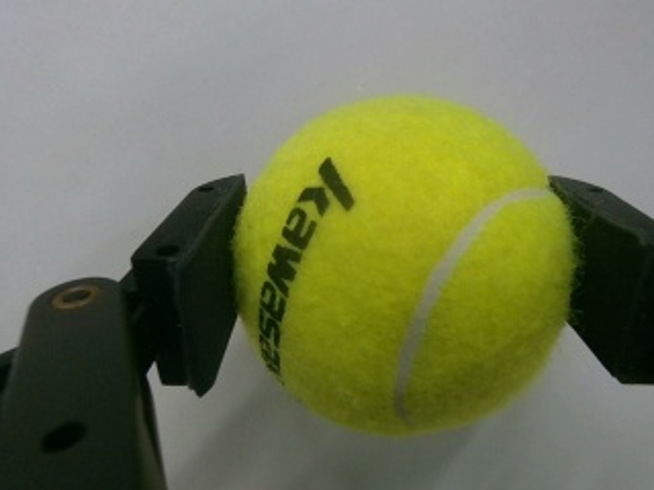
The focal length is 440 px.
- depth of the yellow tennis ball seen at x=403, y=266
- About 7.0 centimeters
- depth of the point at x=48, y=35
- About 17.1 centimeters
- depth of the point at x=642, y=258
- About 7.2 centimeters
- depth of the point at x=593, y=58
- About 17.0 centimeters
- depth of the point at x=626, y=94
- About 16.3 centimeters
